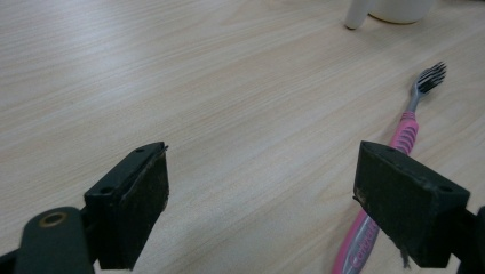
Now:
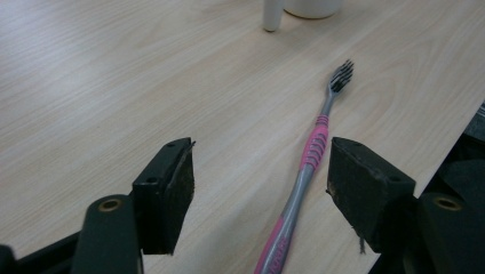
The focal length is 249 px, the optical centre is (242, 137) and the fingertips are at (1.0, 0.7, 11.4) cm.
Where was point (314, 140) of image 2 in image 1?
[404, 132]
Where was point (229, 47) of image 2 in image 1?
[309, 37]
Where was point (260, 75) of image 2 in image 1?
[340, 67]
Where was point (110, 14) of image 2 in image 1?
out of view
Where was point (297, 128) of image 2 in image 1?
[381, 121]
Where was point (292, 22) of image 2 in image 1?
[373, 23]
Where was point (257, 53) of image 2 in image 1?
[338, 46]
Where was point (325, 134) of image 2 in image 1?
[415, 128]
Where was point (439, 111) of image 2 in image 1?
out of view
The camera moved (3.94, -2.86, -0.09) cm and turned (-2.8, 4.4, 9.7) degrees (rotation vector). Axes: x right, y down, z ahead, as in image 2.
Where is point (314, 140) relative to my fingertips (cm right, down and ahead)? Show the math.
Same point in image 1: (404, 132)
Lens distortion: small
Corrected for the turn = (404, 132) rotated by (2.8, -4.4, -9.7) degrees = (375, 96)
Shift in x = 375 − 314 = 61 px
Pixels from centre = 375 − 242 = 133 px
Depth = (focal length × move right − pixels from centre × move ahead) / shift = (249 × 3.94 − 133 × (-0.09)) / 61 = (981.06 − (-11.97)) / 61 = 993.03 / 61 = 16.3 cm
Right of the camera = (x − centre x) × depth / focal length = (314 − 242) × 16.3 / 249 = 4.7 cm
Down from the camera = (y − centre y) × depth / focal length = (140 − 137) × 16.3 / 249 = 0.2 cm
From the fingertips = (right, down, depth) − fingertips = (4.7, 0.2, 16.3) − (1.0, 0.7, 11.4) = (3.7, -0.5, 4.9) cm
Between the fingers? no
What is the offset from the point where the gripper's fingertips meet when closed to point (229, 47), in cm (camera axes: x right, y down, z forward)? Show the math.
Same point in image 1: (309, 37)
Lens distortion: small
Corrected for the turn = (309, 37) rotated by (2.8, -4.4, -9.7) degrees = (271, 16)
Shift in x = 271 − 229 = 42 px
Pixels from centre = 271 − 242 = 29 px
Depth = (focal length × move right − pixels from centre × move ahead) / shift = (249 × 3.94 − 29 × (-0.09)) / 42 = (981.06 − (-2.61)) / 42 = 983.67 / 42 = 23.4 cm
Right of the camera = (x − centre x) × depth / focal length = (229 − 242) × 23.4 / 249 = -1.2 cm
Down from the camera = (y − centre y) × depth / focal length = (47 − 137) × 23.4 / 249 = -8.5 cm
From the fingertips = (right, down, depth) − fingertips = (-1.2, -8.5, 23.4) − (1.0, 0.7, 11.4) = (-2.2, -9.2, 12.0) cm
Between the fingers? no
